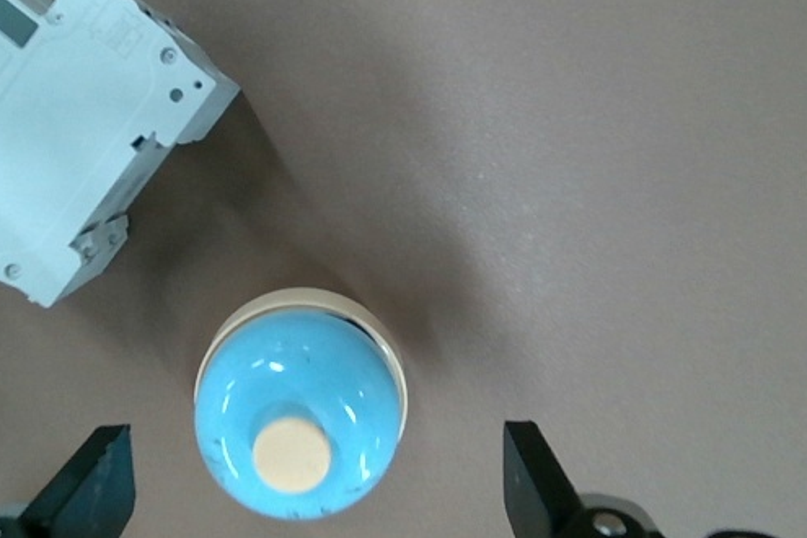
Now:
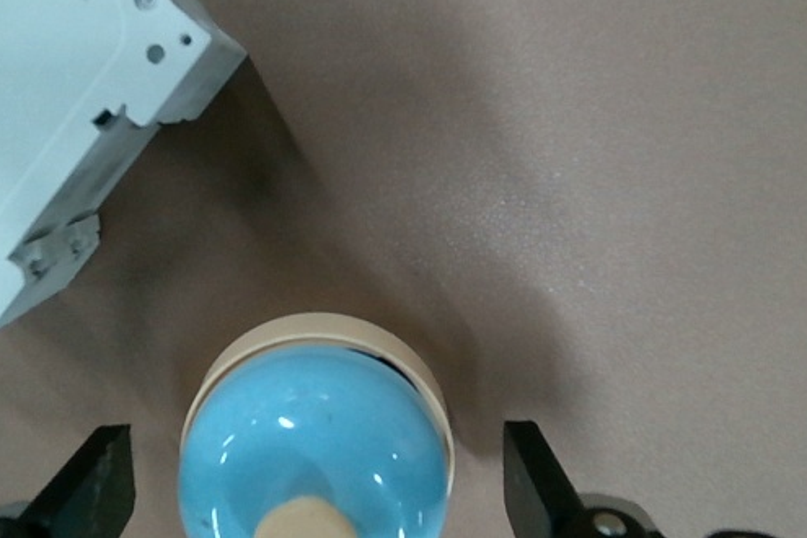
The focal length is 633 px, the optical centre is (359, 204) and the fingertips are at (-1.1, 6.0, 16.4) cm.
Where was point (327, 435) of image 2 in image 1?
[308, 375]
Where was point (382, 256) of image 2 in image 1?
[347, 242]
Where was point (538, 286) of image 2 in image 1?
[472, 262]
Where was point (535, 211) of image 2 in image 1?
[465, 204]
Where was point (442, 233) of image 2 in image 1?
[394, 223]
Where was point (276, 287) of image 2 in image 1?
[266, 267]
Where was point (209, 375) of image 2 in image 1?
[217, 336]
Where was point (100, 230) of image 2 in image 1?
[128, 227]
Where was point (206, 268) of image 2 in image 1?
[211, 254]
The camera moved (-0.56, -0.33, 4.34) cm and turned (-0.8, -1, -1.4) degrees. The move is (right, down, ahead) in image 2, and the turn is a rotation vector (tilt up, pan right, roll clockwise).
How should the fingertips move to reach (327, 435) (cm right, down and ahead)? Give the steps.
Match in image 1: (308, 375)
Lens distortion: small
With the camera's turn undone = (308, 375) rotated by (0.8, 1, 1.4) degrees = (315, 364)
Shift in y = 364 − 435 = -71 px
Pixels from centre = 364 − 204 = 160 px
Depth = (focal length × move down − pixels from centre × move ahead) / shift = (633 × (-0.33) − 160 × 4.34) / (-71) = (-208.89 − 694.4) / (-71) = -903.29 / (-71) = 12.7 cm
Right of the camera = (x − centre x) × depth / focal length = (327 − 359) × 12.7 / 633 = -0.6 cm
Down from the camera = (y − centre y) × depth / focal length = (435 − 204) × 12.7 / 633 = 4.6 cm
Offset = (right, down, depth) − fingertips = (-0.6, 4.6, 12.7) − (-1.1, 6.0, 16.4) = (0.5, -1.4, -3.7) cm
Between the fingers? maybe
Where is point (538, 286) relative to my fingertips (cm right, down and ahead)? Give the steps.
Match in image 1: (472, 262)
Lens distortion: small
With the camera's turn undone = (472, 262) rotated by (0.8, 1, 1.4) degrees = (482, 256)
Shift in x = 482 − 538 = -56 px
Pixels from centre = 482 − 359 = 123 px
Depth = (focal length × move right − pixels from centre × move ahead) / shift = (633 × (-0.56) − 123 × 4.34) / (-56) = (-354.48 − 533.82) / (-56) = -888.3 / (-56) = 15.9 cm
Right of the camera = (x − centre x) × depth / focal length = (538 − 359) × 15.9 / 633 = 4.5 cm
Down from the camera = (y − centre y) × depth / focal length = (286 − 204) × 15.9 / 633 = 2.1 cm
Offset = (right, down, depth) − fingertips = (4.5, 2.1, 15.9) − (-1.1, 6.0, 16.4) = (5.6, -3.9, -0.5) cm
Between the fingers? no
